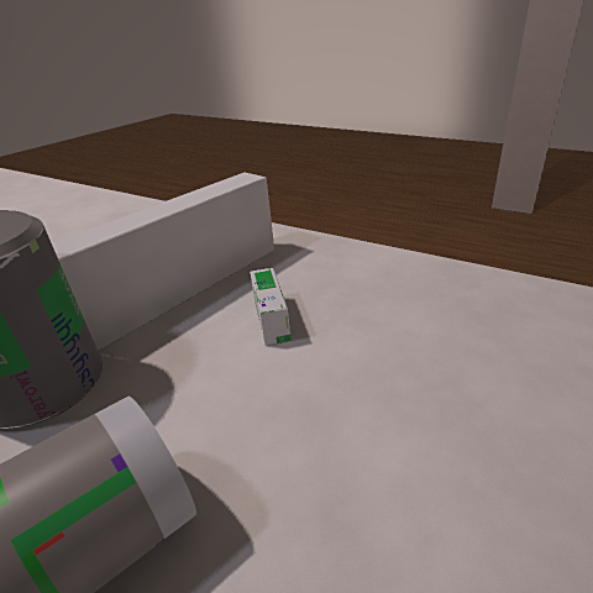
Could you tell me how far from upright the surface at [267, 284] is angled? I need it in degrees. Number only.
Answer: 90
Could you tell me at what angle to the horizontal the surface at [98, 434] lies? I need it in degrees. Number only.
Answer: 0
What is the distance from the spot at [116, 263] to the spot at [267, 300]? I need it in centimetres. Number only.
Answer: 10.9
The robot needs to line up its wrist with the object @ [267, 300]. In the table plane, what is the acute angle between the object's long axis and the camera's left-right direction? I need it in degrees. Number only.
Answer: 78
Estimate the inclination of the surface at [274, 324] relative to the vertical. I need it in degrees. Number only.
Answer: 0
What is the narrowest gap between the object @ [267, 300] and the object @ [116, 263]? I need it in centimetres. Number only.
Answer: 4.9
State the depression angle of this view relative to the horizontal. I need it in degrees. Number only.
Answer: 33
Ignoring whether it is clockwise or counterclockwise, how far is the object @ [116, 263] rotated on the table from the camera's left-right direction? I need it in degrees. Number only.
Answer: 50
